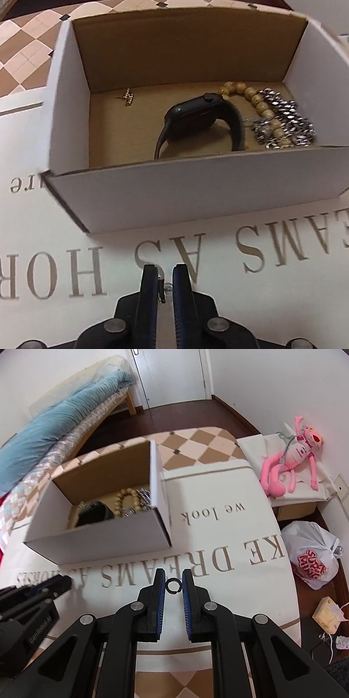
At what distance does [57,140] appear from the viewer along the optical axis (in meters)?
0.107

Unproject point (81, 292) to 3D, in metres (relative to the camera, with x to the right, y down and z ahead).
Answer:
(-0.053, 0.066, 0.137)

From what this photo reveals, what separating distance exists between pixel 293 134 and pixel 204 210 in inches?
3.96

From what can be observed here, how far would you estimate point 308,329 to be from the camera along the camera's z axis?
0.130m

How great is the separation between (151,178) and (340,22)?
1.154 m

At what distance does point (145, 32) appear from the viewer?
0.554 feet

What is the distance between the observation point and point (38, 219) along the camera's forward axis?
0.156 meters

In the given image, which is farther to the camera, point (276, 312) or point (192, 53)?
point (192, 53)

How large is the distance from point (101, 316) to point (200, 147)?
12.5 cm

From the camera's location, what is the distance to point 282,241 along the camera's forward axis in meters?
0.158

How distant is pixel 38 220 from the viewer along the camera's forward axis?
0.511 ft

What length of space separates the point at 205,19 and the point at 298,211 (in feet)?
0.481

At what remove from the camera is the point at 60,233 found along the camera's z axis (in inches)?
6.02

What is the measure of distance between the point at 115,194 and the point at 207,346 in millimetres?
71

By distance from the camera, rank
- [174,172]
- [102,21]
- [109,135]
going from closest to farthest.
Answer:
[174,172]
[102,21]
[109,135]

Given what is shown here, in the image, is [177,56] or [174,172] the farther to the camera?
[177,56]

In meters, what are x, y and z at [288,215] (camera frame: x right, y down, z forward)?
(0.076, 0.026, 0.166)

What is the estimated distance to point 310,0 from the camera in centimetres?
96.0

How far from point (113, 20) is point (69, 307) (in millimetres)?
180

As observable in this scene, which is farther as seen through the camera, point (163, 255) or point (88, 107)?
point (88, 107)

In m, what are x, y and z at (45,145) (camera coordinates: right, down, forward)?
(-0.049, -0.012, 0.096)

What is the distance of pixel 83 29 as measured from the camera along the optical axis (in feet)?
0.509

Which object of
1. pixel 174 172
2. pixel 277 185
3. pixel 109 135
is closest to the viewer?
pixel 174 172
